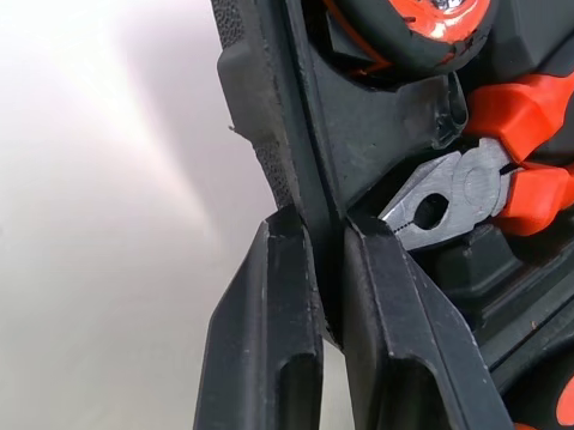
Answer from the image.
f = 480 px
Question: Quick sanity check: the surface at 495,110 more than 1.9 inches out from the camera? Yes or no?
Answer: Yes

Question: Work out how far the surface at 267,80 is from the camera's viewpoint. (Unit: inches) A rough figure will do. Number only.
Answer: 3

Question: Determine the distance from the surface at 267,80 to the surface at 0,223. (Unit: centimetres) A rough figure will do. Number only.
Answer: 11

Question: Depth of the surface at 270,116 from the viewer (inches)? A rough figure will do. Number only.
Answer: 3

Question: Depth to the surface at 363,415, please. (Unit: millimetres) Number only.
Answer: 71

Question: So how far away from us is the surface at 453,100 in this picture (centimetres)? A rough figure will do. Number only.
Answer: 11

